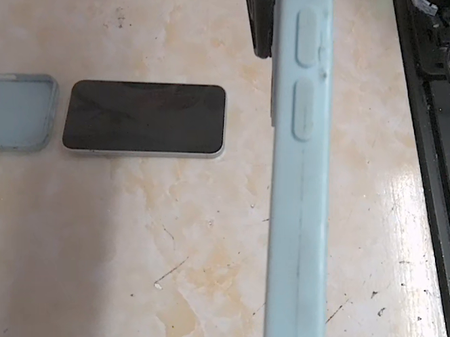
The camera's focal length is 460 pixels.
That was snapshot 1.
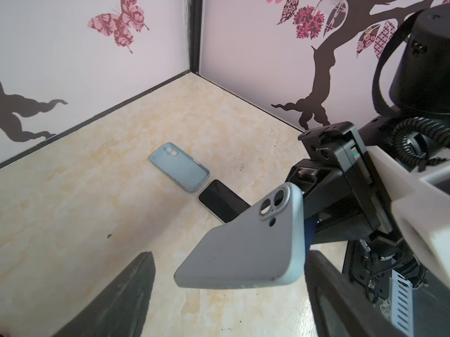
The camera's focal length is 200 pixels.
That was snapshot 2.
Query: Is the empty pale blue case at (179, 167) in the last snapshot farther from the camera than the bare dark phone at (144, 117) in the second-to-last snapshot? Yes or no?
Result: yes
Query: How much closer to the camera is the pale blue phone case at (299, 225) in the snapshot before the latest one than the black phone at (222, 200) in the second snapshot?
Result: 387 millimeters
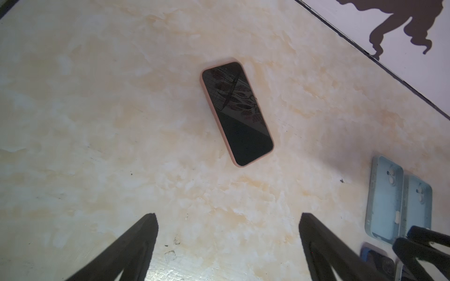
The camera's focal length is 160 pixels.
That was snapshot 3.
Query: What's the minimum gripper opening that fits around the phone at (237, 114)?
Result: 73 millimeters
